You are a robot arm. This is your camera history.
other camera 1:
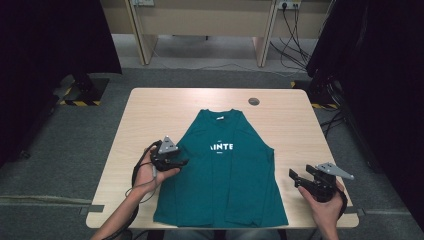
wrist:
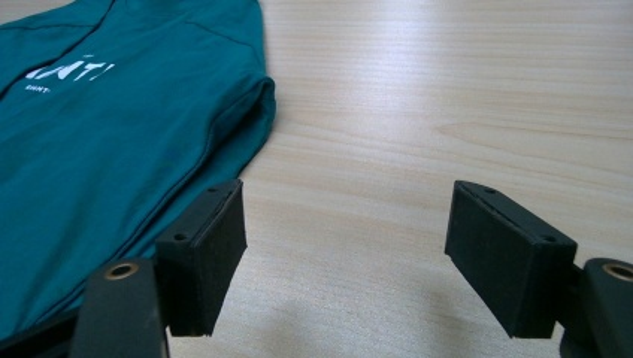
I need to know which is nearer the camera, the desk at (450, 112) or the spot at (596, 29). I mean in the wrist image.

The desk at (450, 112).

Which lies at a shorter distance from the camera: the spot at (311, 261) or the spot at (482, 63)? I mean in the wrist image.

The spot at (311, 261).

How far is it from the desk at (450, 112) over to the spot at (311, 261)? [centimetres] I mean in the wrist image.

11.3 centimeters.

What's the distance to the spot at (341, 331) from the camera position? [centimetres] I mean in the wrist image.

11.0 centimeters.

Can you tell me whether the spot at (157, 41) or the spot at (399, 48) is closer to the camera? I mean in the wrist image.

The spot at (399, 48).

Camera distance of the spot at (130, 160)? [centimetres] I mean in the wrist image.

17.4 centimeters.

